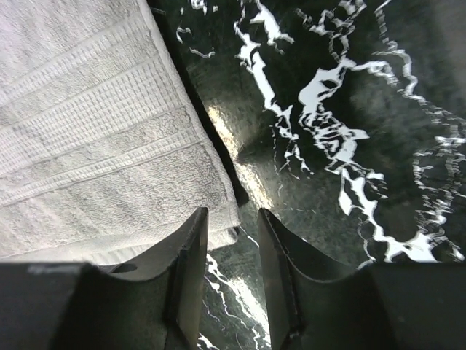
I need the approach-axis distance from the fingertips to the towel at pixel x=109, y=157.
=> 5.9 centimetres.
left or right of the gripper, the towel?
=> Left.
